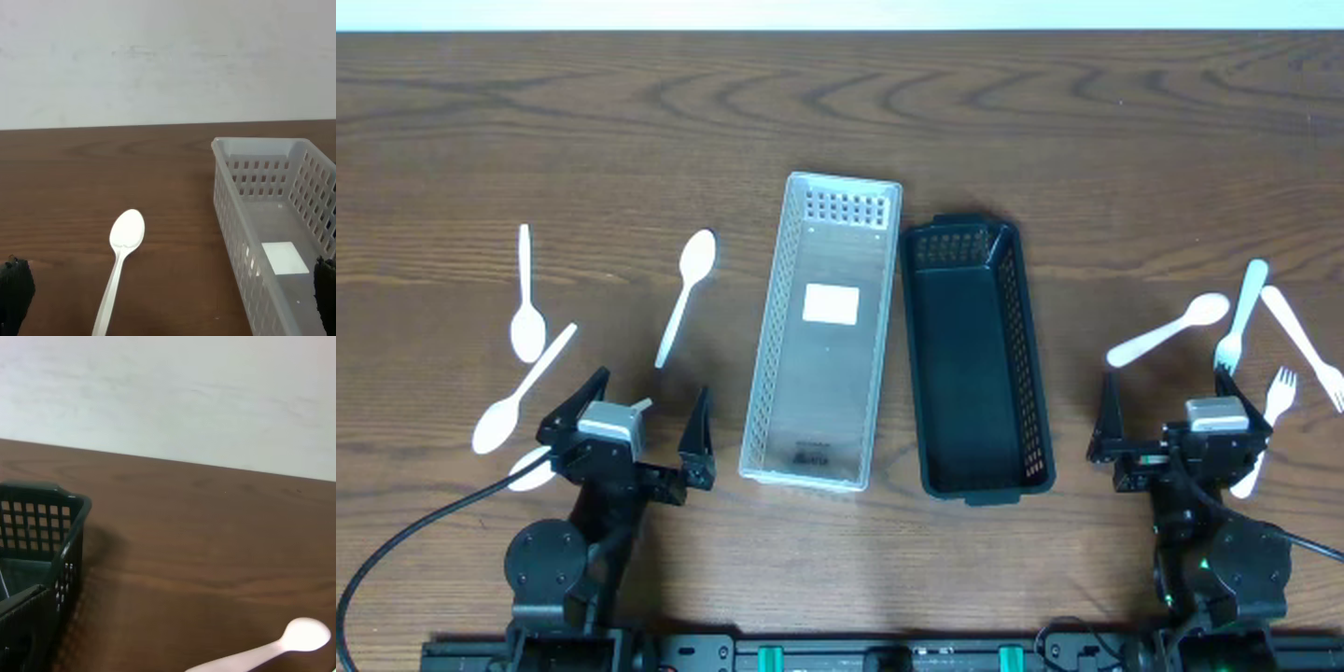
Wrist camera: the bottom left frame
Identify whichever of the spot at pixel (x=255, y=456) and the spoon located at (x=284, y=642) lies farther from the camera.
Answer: the spot at pixel (x=255, y=456)
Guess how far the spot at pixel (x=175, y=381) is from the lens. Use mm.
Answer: 530 millimetres
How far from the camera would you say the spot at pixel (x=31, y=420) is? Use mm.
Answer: 613 millimetres
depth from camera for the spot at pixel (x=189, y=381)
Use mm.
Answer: 527 millimetres
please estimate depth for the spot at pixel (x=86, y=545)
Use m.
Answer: 0.383 metres
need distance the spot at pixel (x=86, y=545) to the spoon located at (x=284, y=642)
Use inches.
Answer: 9.8 inches
